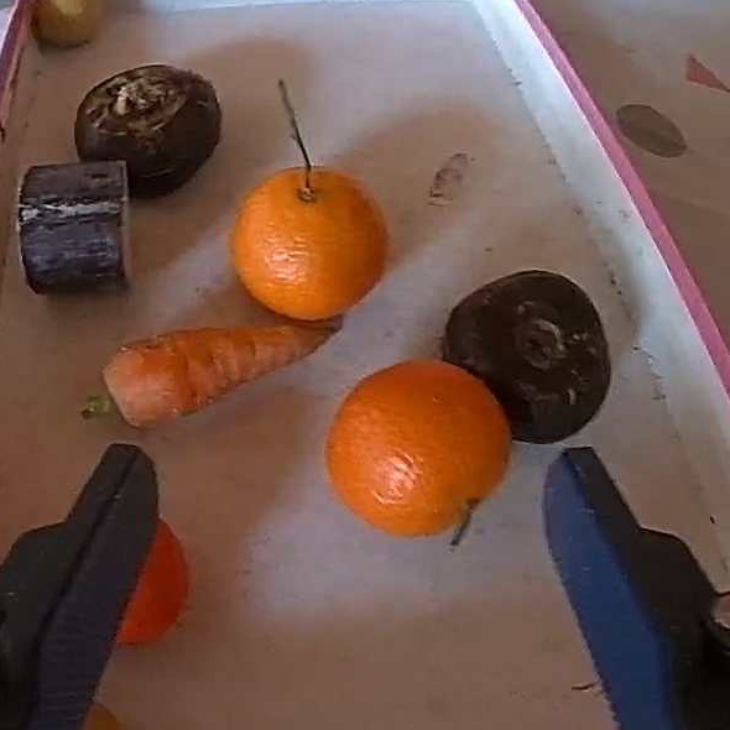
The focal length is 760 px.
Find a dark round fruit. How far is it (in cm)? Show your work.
Location: (528, 354)
Opposite edges: (481, 287), (594, 417)
Size in the image = √((594 − 481)² + (417 − 287)²) = 172 px
True size ≈ 4.3 cm
Depth = focal length × true size ÷ size in the image = 760 × 4.3 ÷ 172 = 19.0 cm
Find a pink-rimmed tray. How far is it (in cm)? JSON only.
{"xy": [665, 249], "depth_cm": 20.0}
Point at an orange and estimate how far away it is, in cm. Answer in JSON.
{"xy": [420, 447], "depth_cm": 15.1}
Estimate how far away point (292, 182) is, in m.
0.192
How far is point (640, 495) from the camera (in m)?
0.181
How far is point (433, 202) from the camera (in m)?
0.240
